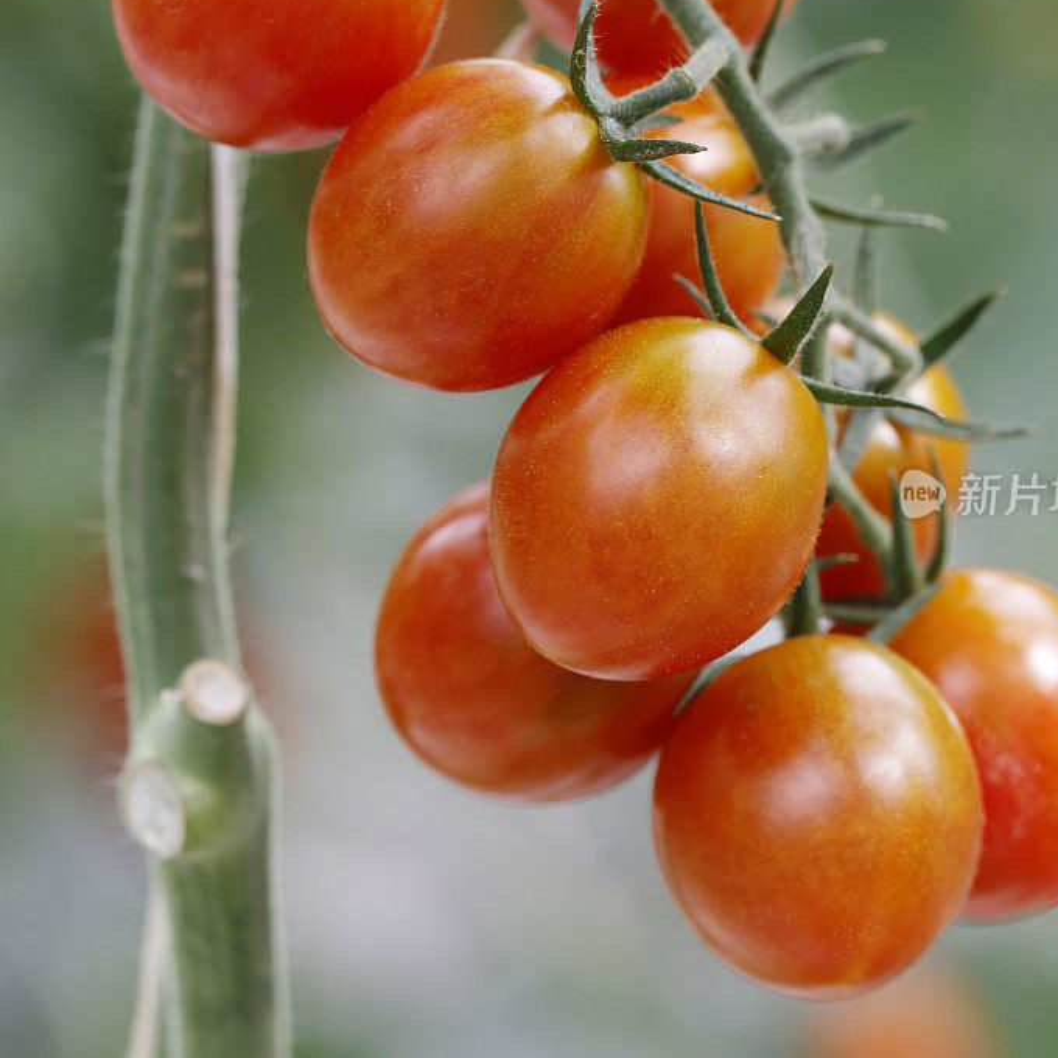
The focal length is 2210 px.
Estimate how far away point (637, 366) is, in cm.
18.4
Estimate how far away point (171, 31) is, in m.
0.192
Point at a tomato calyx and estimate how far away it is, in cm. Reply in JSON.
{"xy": [646, 108], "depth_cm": 18.5}
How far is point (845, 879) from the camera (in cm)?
19.8
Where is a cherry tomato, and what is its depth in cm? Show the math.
Location: (819, 816)
Edges: (812, 635), (822, 996)
Span in the image = sqrt((822 - 812)**2 + (996 - 635)**2) = 361 px
Physical span ~ 3.3 cm
Distance from the camera = focal length * physical span / span in the image = 2210 * 3.3 / 361 = 20.2 cm
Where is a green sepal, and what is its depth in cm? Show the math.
Location: (700, 190)
Edges: (640, 164), (775, 221)
Span in the image = sqrt((775 - 640)**2 + (221 - 164)**2) = 147 px
Physical span ~ 1.2 cm
Distance from the camera = focal length * physical span / span in the image = 2210 * 1.2 / 147 = 18.0 cm
